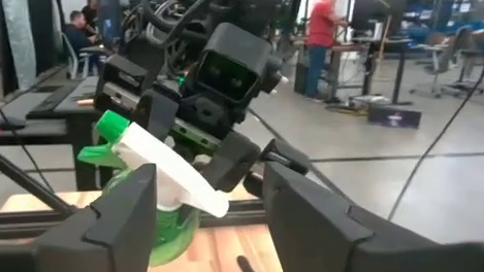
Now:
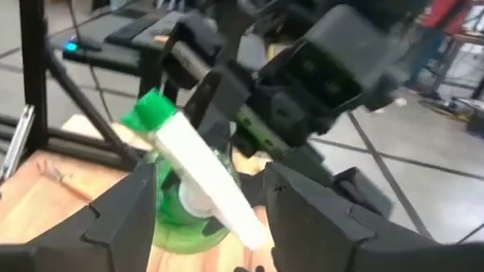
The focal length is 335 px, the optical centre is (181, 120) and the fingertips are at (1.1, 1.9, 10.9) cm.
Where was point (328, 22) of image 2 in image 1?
[218, 34]
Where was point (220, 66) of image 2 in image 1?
[147, 90]
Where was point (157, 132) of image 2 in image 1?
[120, 140]
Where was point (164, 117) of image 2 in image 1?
[123, 126]
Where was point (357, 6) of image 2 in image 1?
[233, 22]
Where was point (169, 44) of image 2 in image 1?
[97, 84]
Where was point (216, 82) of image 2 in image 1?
[149, 103]
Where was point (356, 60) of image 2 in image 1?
[246, 56]
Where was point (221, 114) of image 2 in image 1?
[161, 126]
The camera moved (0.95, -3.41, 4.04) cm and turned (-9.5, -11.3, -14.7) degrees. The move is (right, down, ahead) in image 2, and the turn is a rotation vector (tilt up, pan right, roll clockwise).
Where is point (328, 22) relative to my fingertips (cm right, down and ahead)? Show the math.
In image 1: (218, 34)
Lens distortion: small
With the camera's turn undone = (218, 34) rotated by (9.5, 11.3, 14.7) degrees = (322, -11)
Disparity in y = -11 - 22 = -33 px
Pixels from centre = -11 - 120 = -131 px
Depth = (focal length × move down - pixels from centre × move ahead) / disparity = (335 × (-3.41) - (-131) × 4.04) / (-33) = (-1142.35 - (-529.24)) / (-33) = -613.11 / (-33) = 18.6 cm
Right of the camera = (x - centre x) × depth / focal length = (328 - 181) × 18.6 / 335 = 8.2 cm
Down from the camera = (y - centre y) × depth / focal length = (22 - 120) × 18.6 / 335 = -5.4 cm
From the fingertips = (right, down, depth) - fingertips = (8.2, -5.4, 18.6) - (1.1, 1.9, 10.9) = (7.1, -7.3, 7.7) cm
Between the fingers? no
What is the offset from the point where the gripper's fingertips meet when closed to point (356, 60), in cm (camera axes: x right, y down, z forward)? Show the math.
In image 1: (246, 56)
Lens distortion: small
With the camera's turn undone = (246, 56) rotated by (9.5, 11.3, 14.7) degrees = (346, 20)
Disparity in y = 20 - 60 = -40 px
Pixels from centre = 20 - 120 = -100 px
Depth = (focal length × move down - pixels from centre × move ahead) / disparity = (335 × (-3.41) - (-100) × 4.04) / (-40) = (-1142.35 - (-404)) / (-40) = -738.35 / (-40) = 18.5 cm
Right of the camera = (x - centre x) × depth / focal length = (356 - 181) × 18.5 / 335 = 9.7 cm
Down from the camera = (y - centre y) × depth / focal length = (60 - 120) × 18.5 / 335 = -3.3 cm
From the fingertips = (right, down, depth) - fingertips = (9.7, -3.3, 18.5) - (1.1, 1.9, 10.9) = (8.6, -5.2, 7.6) cm
Between the fingers? no
